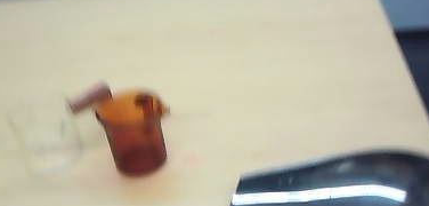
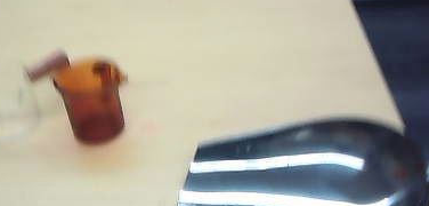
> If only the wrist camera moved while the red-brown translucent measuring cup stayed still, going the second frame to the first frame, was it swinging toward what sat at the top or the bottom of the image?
The top.
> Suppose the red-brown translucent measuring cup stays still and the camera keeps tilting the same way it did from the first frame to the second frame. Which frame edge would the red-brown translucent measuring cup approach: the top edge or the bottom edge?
The top edge.
